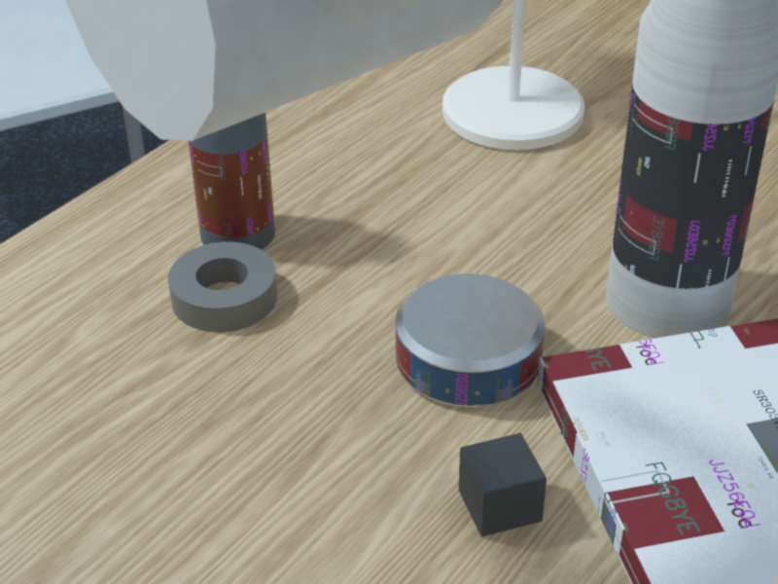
<question>What depth does the camera see point [477, 282] at?
Options: 6.2 in | 13.6 in | 29.8 in</question>
<answer>29.8 in</answer>
<question>What depth does the camera see the can near [469, 340] at?
Options: 78.4 in | 47.0 in | 28.2 in</question>
<answer>28.2 in</answer>
<question>What depth does the camera see the cube near [502, 484] at?
Options: 35.8 in | 25.0 in</question>
<answer>25.0 in</answer>
